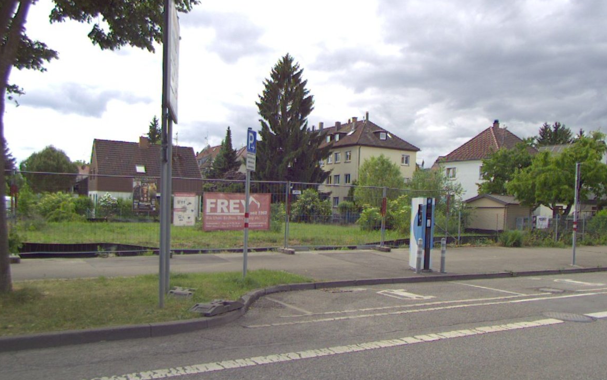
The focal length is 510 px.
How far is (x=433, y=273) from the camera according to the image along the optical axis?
11881mm

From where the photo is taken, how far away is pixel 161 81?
22.6ft

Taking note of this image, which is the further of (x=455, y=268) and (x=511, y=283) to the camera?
(x=455, y=268)

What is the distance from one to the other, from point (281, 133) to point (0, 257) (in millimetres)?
56596

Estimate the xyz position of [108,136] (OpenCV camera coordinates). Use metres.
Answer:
(-21.60, -5.71, 56.49)

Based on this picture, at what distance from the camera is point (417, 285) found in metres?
10.3

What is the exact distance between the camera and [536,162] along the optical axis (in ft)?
111

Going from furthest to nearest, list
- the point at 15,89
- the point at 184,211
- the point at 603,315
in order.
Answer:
the point at 184,211, the point at 603,315, the point at 15,89

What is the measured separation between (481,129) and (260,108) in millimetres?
26293

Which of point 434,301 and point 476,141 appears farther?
point 476,141

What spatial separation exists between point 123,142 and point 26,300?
53.0m

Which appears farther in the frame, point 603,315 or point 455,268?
point 455,268

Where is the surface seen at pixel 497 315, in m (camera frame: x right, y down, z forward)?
(2.84, 1.77, 7.59)

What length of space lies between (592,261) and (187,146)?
5044 centimetres

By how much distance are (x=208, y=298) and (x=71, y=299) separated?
186 centimetres

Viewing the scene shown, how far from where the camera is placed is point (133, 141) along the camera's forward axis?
57.4m

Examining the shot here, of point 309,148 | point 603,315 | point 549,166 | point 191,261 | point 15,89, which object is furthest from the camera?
point 309,148

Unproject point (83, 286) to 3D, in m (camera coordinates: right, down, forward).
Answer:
(-3.44, 1.44, 7.87)

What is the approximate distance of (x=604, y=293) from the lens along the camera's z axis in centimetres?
1001

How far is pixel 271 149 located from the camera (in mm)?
65269

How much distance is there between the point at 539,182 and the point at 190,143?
130 ft

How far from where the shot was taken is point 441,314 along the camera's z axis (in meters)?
7.53

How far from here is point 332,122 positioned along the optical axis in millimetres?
75555
